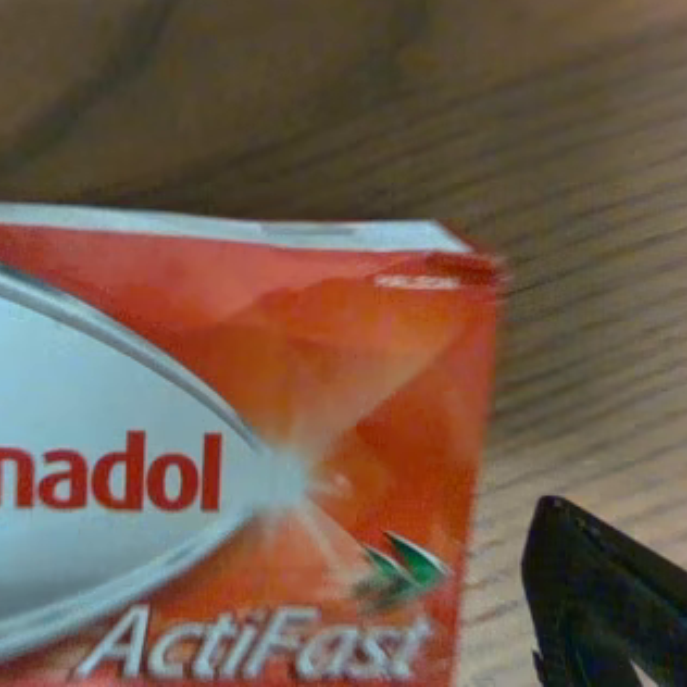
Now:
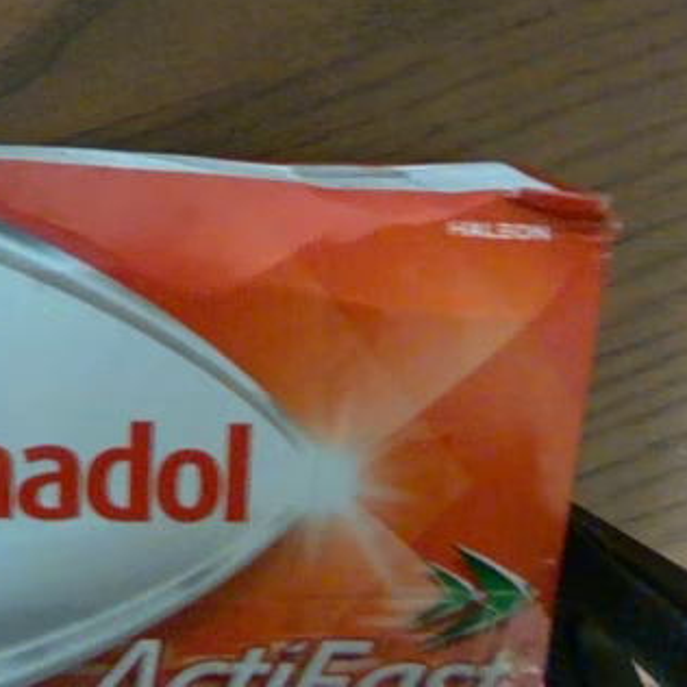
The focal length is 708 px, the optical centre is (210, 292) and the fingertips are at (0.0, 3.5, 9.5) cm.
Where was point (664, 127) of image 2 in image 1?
[569, 191]
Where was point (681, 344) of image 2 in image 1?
[589, 371]
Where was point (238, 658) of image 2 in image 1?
[212, 621]
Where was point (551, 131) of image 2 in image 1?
[475, 193]
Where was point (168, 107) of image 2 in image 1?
[162, 170]
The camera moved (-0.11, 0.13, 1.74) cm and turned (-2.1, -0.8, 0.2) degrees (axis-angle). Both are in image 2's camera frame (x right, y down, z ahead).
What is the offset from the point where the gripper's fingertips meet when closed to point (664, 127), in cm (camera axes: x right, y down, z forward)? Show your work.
In image 1: (569, 191)
Lens distortion: small
Corrected for the turn = (569, 191) rotated by (2.1, 0.8, -0.2) degrees = (583, 162)
Parallax in x = 583 - 664 = -81 px
Pixels from centre = 583 - 210 = 373 px
Depth = (focal length · move right - pixels from centre · move ahead) / parallax = (708 · (-0.11) - 373 · 1.74) / (-81) = (-77.88 - 649.02) / (-81) = -726.9 / (-81) = 9.0 cm
Right of the camera = (x - centre x) · depth / focal length = (664 - 210) · 9.0 / 708 = 5.8 cm
Down from the camera = (y - centre y) · depth / focal length = (127 - 292) · 9.0 / 708 = -2.1 cm
From the fingertips = (right, down, depth) - fingertips = (5.8, -2.1, 9.0) - (0.0, 3.5, 9.5) = (5.8, -5.6, -0.5) cm
If I closed now, would that point be between the fingertips? no
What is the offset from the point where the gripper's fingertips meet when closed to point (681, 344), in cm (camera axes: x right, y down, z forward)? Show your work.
In image 1: (589, 371)
Lens distortion: small
Corrected for the turn = (589, 371) rotated by (2.1, 0.8, -0.2) degrees = (601, 344)
Parallax in x = 601 - 681 = -80 px
Pixels from centre = 601 - 210 = 391 px
Depth = (focal length · move right - pixels from centre · move ahead) / parallax = (708 · (-0.11) - 391 · 1.74) / (-80) = (-77.88 - 680.34) / (-80) = -758.22 / (-80) = 9.5 cm
Right of the camera = (x - centre x) · depth / focal length = (681 - 210) · 9.5 / 708 = 6.3 cm
Down from the camera = (y - centre y) · depth / focal length = (344 - 292) · 9.5 / 708 = 0.7 cm
From the fingertips = (right, down, depth) - fingertips = (6.3, 0.7, 9.5) - (0.0, 3.5, 9.5) = (6.3, -2.8, 0.0) cm
If I closed now, would that point be between the fingertips? no
